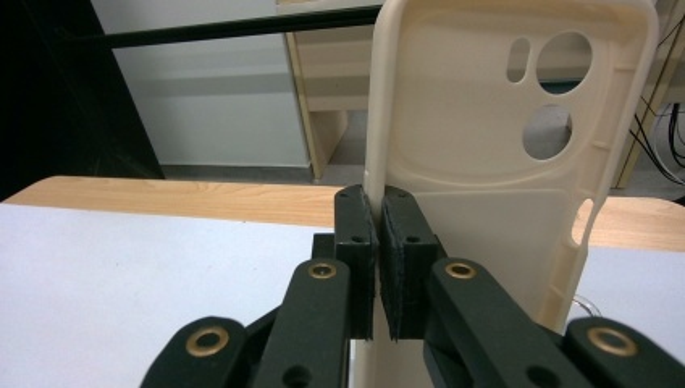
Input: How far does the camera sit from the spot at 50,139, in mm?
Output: 1227 millimeters
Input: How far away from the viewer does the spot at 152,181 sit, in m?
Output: 0.480 meters
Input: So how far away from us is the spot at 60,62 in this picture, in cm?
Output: 114.7 centimeters
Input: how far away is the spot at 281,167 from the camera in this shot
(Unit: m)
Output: 1.573 meters
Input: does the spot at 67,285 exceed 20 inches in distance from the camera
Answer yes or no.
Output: no
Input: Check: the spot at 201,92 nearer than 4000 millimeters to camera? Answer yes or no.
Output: yes
